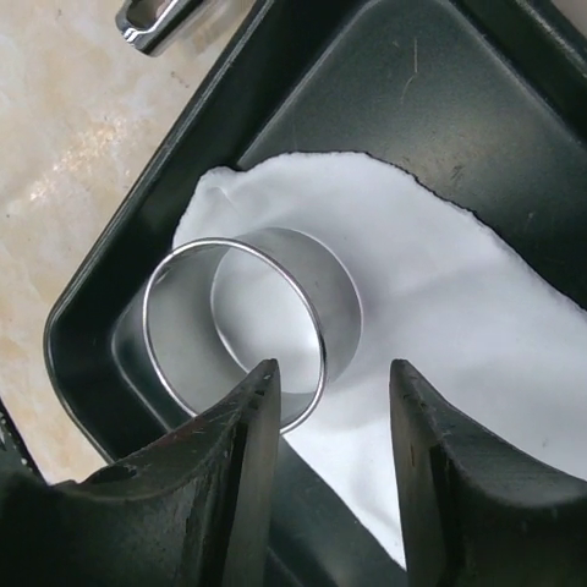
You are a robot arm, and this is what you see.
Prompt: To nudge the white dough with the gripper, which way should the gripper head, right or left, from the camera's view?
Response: right

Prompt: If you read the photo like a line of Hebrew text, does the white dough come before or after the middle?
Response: before

